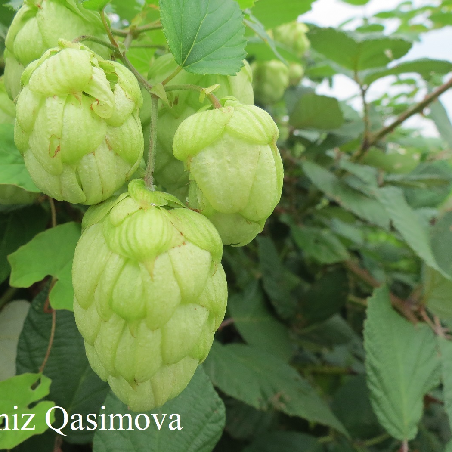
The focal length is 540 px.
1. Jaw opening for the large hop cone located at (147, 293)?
My estimate is 2.4 cm.
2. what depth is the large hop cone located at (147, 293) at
About 8.4 cm.
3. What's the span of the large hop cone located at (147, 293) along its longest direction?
About 3.7 cm, I think.
